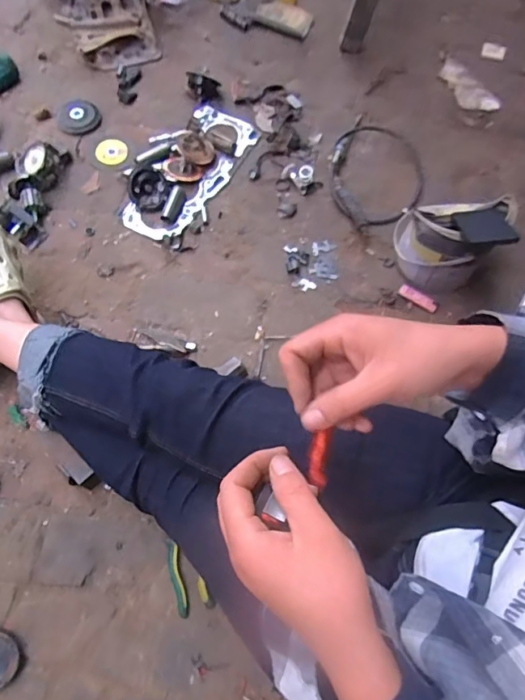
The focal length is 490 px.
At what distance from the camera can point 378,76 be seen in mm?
1162

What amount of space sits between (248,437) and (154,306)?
0.466 meters

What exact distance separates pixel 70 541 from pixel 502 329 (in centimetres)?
69.8

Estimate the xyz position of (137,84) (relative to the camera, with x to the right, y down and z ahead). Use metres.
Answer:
(-0.261, -0.537, 1.092)

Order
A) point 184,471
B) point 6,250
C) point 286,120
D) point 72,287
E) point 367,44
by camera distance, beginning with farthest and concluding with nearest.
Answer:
1. point 367,44
2. point 286,120
3. point 72,287
4. point 6,250
5. point 184,471

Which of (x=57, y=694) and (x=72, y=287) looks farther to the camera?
(x=72, y=287)

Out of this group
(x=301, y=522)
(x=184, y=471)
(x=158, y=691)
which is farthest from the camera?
(x=158, y=691)

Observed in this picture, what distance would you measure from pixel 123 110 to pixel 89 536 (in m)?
0.845

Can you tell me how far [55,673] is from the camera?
654 millimetres

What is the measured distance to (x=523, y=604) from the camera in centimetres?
30.5

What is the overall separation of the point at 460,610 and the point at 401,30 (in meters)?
1.288

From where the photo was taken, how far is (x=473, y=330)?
333 millimetres

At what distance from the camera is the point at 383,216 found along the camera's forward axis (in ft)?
3.330

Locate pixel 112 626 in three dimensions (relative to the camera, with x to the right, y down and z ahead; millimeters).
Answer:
(-230, 425, 691)

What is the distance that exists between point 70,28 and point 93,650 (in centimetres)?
119.5

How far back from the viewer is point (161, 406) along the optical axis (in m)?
0.546

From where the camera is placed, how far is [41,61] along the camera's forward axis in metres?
1.089

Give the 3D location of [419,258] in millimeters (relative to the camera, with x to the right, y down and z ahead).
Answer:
(273, -152, 890)

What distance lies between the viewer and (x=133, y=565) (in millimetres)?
736

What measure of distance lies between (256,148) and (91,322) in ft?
1.569

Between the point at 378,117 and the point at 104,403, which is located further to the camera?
the point at 378,117

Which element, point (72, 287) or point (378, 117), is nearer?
point (72, 287)

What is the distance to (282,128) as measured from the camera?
1.056 meters
